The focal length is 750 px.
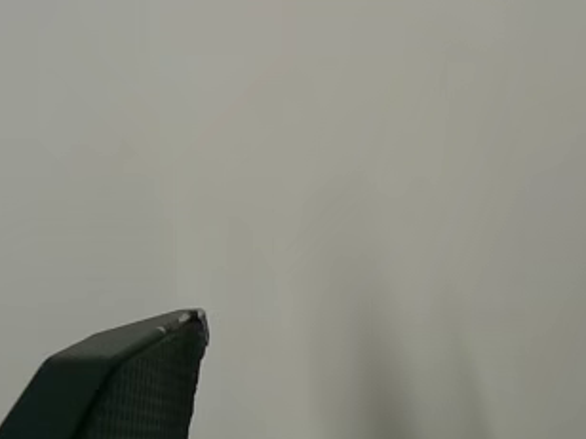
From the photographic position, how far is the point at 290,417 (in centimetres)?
16.3

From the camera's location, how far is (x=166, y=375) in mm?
88

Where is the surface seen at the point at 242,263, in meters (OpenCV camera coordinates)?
(-0.012, 0.011, 0.182)

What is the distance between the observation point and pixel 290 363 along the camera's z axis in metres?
0.168

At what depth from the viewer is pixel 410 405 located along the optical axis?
6.24 inches

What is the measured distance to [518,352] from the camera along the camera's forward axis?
15.8cm

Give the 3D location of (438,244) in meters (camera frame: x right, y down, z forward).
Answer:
(0.034, 0.006, 0.174)

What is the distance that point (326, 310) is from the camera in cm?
17.2

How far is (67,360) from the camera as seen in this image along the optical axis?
3.00 inches

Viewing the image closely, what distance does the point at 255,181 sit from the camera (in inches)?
7.53

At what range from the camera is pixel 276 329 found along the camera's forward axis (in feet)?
0.567
